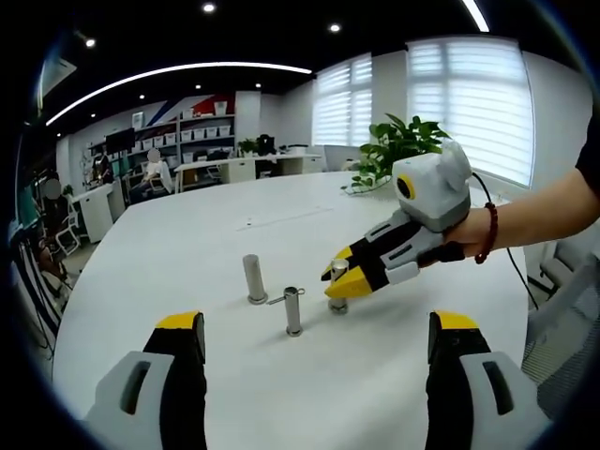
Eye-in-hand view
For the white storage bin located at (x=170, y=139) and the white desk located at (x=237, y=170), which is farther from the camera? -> white storage bin
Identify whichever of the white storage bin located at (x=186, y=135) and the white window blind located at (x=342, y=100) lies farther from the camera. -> white storage bin
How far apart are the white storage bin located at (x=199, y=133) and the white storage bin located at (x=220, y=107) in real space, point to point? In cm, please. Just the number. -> 92.1
